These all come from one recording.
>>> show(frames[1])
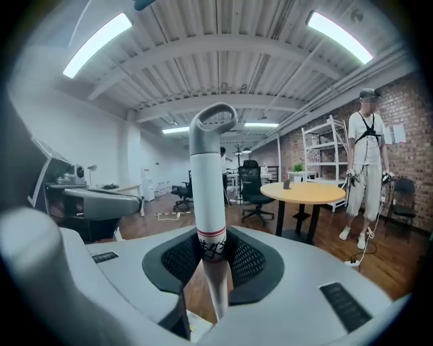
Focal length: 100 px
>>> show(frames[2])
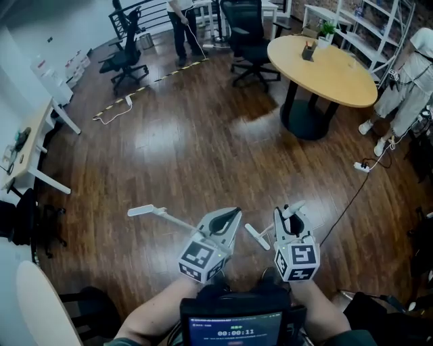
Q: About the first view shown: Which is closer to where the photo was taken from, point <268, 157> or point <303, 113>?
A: point <303, 113>
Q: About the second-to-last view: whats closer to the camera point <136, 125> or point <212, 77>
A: point <212, 77>
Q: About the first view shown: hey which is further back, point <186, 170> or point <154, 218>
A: point <186, 170>
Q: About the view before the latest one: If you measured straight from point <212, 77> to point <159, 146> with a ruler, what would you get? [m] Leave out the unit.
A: 6.00
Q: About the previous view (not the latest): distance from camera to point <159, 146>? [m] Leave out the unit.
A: 6.96
